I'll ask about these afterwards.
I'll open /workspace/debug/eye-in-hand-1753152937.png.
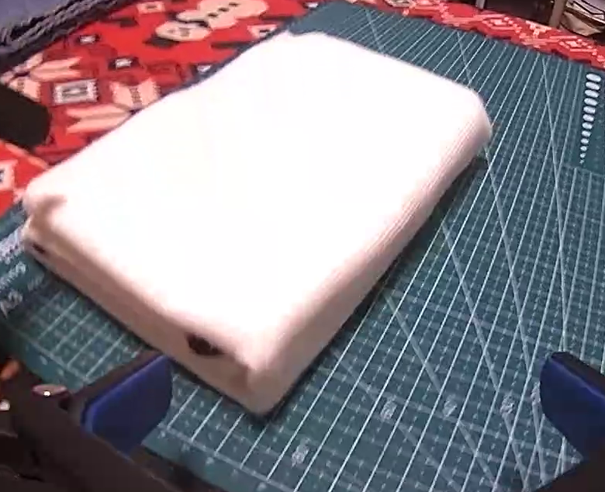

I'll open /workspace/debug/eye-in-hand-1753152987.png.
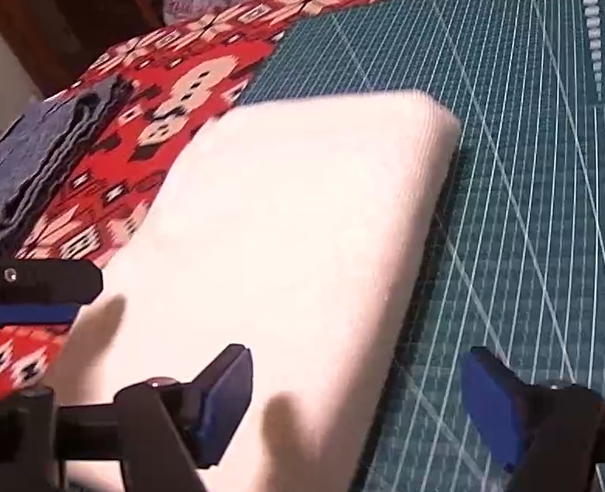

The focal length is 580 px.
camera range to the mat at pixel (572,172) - 23.5 cm
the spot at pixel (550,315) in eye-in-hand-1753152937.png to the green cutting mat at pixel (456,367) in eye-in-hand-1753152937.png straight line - 5.4 cm
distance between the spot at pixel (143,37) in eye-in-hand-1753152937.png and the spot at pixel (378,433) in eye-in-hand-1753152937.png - 38.4 cm
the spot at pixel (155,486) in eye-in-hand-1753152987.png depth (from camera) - 6.5 cm
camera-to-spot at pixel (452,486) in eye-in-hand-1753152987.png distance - 16.9 cm
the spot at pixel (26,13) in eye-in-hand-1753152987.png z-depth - 164.8 cm
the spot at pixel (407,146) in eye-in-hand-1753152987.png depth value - 23.3 cm
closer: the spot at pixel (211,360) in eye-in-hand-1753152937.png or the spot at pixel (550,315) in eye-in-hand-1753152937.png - the spot at pixel (211,360) in eye-in-hand-1753152937.png
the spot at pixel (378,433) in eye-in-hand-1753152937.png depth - 19.2 cm
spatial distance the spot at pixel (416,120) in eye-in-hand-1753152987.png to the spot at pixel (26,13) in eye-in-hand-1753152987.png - 185.1 cm
